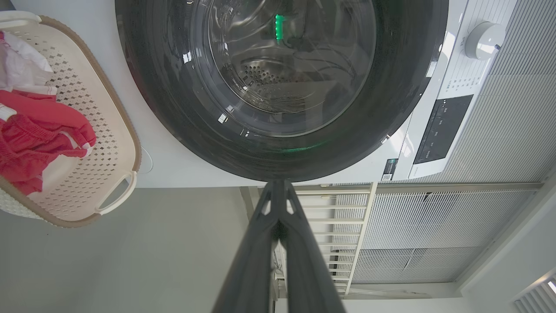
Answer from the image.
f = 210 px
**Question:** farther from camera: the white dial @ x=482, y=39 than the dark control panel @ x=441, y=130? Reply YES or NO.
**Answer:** NO

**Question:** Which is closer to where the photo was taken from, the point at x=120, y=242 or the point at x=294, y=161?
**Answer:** the point at x=294, y=161

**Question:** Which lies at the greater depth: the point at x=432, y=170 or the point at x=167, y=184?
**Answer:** the point at x=167, y=184

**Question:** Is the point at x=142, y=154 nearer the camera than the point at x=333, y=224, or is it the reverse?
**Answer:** the point at x=142, y=154

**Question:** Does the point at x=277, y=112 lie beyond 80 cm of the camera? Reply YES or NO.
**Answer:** NO

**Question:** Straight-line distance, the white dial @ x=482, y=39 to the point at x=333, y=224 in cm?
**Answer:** 157.0 cm

